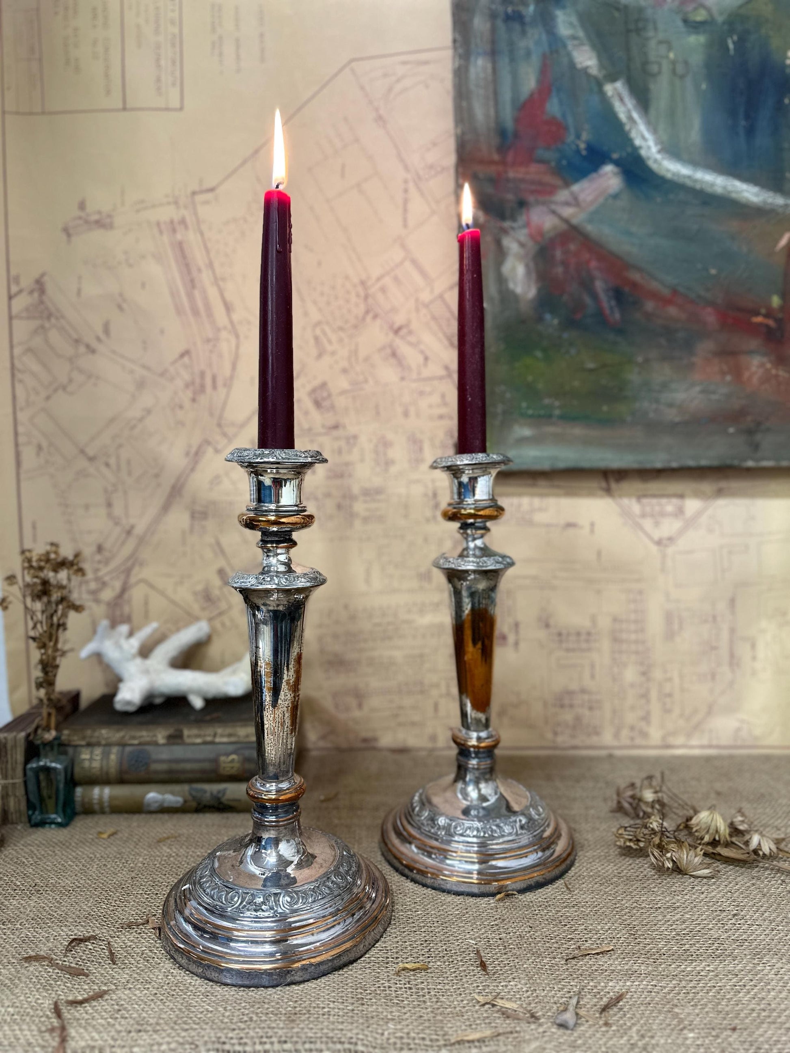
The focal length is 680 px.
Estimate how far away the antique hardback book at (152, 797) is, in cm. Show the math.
Endpoints: (74, 800), (247, 795)
Real size ≈ 21.0 cm
Size in the image = sqrt((247 - 74)^2 + (800 - 795)^2) = 173 px
Distance = focal length * real size / size in the image = 680 * 21.0 / 173 = 82.5 cm
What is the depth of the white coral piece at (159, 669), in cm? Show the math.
Endpoints: (79, 654), (249, 655)
Real size ≈ 22.7 cm
Size in the image = sqrt((249 - 79)^2 + (655 - 654)^2) = 170 px
Distance = focal length * real size / size in the image = 680 * 22.7 / 170 = 90.8 cm
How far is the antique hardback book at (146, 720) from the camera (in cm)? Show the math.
Endpoints: (59, 725), (254, 724)
Real size ≈ 23.9 cm
Size in the image = sqrt((254 - 59)^2 + (725 - 724)^2) = 195 px
Distance = focal length * real size / size in the image = 680 * 23.9 / 195 = 83.3 cm
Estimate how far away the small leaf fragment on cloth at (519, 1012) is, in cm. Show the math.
Endpoints: (494, 1003), (538, 1019)
Real size ≈ 3.5 cm
Size in the image = sqrt((538 - 494)^2 + (1019 - 1003)^2) = 47 px
Distance = focal length * real size / size in the image = 680 * 3.5 / 47 = 50.6 cm
